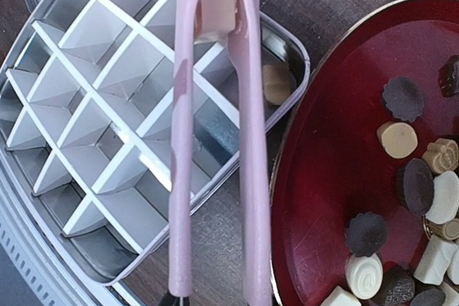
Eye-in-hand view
Suppose two grippers wait at opposite side edges of the image. Which one, right or left, has the shorter reach to the red plate near (335,172)? -> right
To grab the red plate near (335,172), should the gripper move toward the left or right side of the image? -> right
